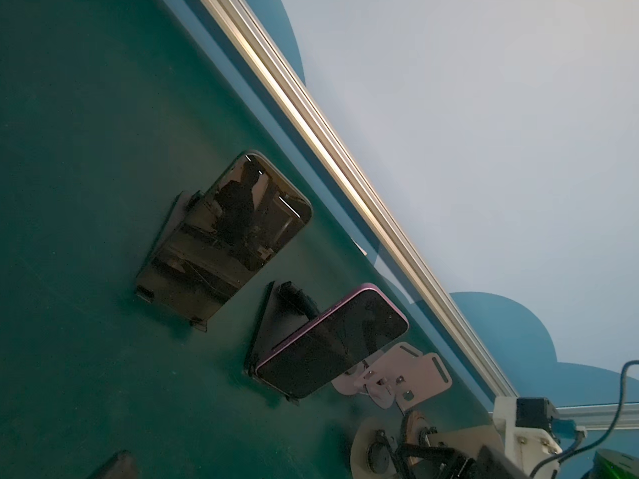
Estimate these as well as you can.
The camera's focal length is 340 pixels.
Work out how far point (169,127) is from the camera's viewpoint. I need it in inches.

14.6 inches

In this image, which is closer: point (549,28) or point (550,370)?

Point (549,28)

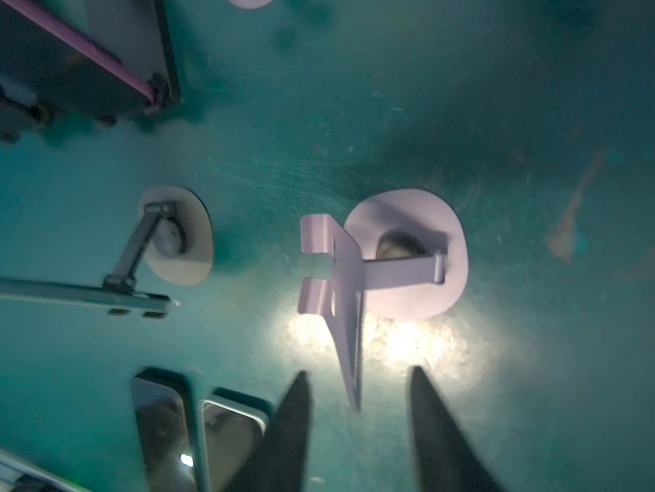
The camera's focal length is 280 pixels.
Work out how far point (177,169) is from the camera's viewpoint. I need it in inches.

9.3 inches

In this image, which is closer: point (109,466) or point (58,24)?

Point (58,24)

